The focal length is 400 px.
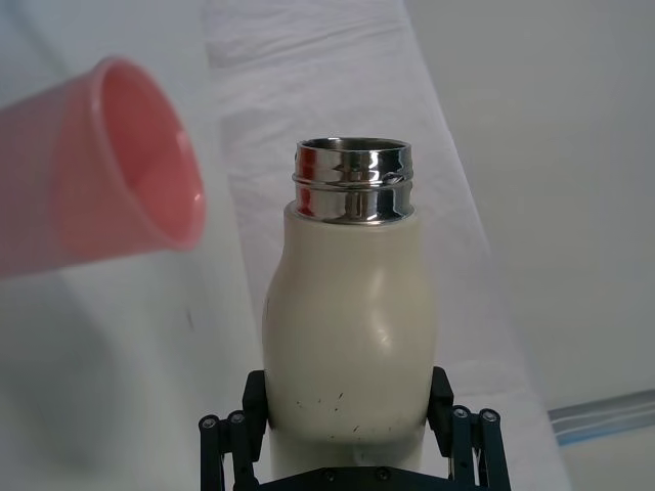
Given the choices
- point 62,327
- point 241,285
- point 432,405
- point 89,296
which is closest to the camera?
point 432,405

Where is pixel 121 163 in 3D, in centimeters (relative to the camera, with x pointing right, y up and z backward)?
(-8.8, 3.7, -16.8)

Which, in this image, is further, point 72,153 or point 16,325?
point 16,325

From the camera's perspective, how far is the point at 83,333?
0.198 meters

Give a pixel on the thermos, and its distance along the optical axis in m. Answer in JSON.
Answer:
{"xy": [350, 327], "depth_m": 0.130}

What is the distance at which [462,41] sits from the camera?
0.693 meters

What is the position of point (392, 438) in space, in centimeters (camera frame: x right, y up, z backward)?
(2.2, -6.8, -14.5)

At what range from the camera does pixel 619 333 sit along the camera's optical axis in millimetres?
670

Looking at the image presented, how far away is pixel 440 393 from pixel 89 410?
161 millimetres

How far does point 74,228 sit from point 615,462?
81.9cm

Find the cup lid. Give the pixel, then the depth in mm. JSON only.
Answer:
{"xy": [97, 163], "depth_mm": 112}

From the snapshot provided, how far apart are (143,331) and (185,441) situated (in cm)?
7.9

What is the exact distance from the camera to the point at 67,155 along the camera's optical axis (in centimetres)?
11.2

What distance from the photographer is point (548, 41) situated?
0.674 metres

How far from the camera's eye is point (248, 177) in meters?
0.585

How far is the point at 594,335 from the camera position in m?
0.677

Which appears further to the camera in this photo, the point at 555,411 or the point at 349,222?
the point at 555,411

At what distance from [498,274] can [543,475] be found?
0.235 metres

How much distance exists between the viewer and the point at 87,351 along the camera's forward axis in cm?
19.8
